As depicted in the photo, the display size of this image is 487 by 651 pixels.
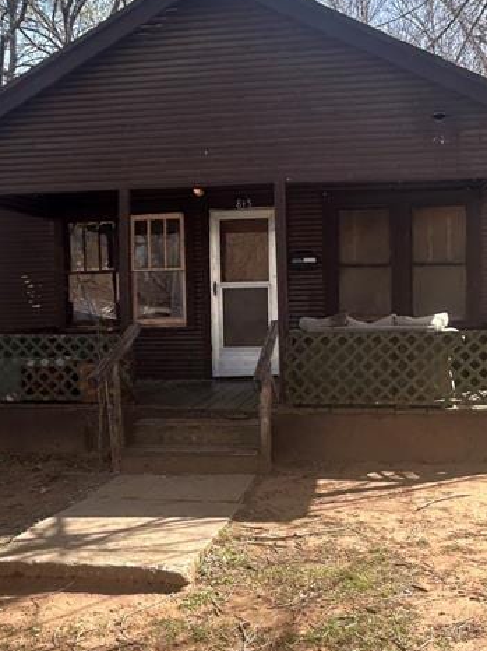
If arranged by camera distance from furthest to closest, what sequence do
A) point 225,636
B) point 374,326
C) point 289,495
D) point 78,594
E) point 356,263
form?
1. point 356,263
2. point 374,326
3. point 289,495
4. point 78,594
5. point 225,636

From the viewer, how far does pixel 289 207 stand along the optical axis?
1036 centimetres

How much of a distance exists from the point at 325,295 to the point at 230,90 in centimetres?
316

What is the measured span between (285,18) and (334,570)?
5.93 m

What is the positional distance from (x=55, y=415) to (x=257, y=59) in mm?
4498

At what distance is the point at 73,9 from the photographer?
692 inches

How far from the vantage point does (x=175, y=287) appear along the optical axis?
10651 millimetres

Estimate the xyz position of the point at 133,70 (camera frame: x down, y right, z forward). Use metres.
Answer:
(-2.84, -1.23, 8.50)

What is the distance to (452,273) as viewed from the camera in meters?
10.0

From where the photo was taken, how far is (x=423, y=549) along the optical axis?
5.13 metres

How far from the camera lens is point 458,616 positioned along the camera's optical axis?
400 centimetres

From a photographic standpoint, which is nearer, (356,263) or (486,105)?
(486,105)

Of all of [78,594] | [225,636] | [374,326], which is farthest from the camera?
[374,326]

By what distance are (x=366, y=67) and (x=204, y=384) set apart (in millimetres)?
4456

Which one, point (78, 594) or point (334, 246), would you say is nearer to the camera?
point (78, 594)

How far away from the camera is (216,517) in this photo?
5.83 m

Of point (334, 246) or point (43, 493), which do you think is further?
point (334, 246)

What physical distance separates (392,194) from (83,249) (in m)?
4.46

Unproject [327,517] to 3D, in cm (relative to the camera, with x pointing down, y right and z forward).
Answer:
(154, 67, 601)

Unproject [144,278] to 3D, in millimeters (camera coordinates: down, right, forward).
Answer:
(-659, -1398, 10714)

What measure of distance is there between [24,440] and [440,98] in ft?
19.2

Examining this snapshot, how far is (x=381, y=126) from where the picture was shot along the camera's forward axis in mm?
7959

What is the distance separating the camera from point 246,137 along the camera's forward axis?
8.21 metres
